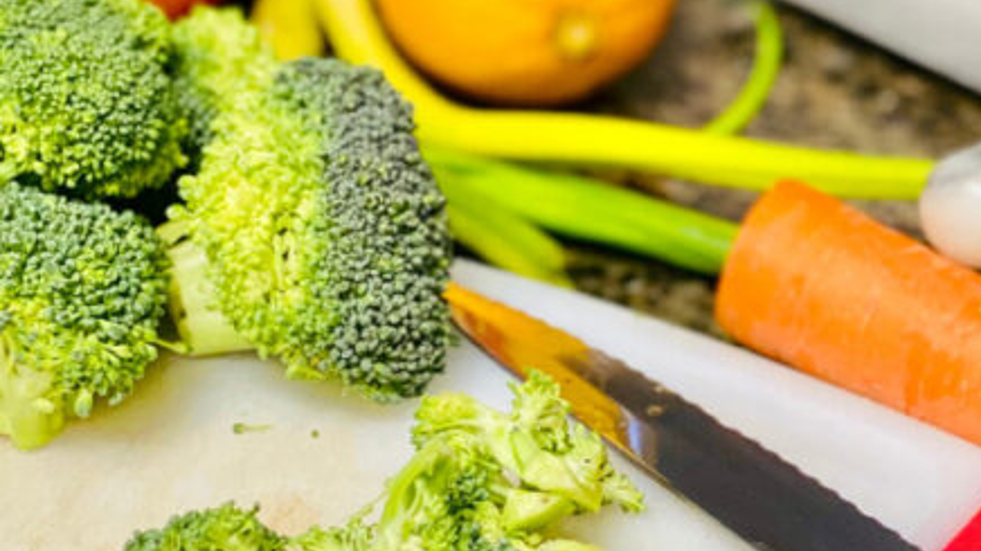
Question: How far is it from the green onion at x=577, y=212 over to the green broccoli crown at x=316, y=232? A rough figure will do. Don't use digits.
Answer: Nine centimetres.

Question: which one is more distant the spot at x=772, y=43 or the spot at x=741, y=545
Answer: The spot at x=772, y=43.

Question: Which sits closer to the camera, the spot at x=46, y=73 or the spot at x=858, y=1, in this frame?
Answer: The spot at x=46, y=73.

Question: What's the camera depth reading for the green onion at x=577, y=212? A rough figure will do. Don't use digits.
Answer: Seventy-eight centimetres.

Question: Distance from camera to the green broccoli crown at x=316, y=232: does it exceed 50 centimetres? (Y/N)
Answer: Y.

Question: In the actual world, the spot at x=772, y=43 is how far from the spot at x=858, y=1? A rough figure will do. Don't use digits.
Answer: Two centimetres.

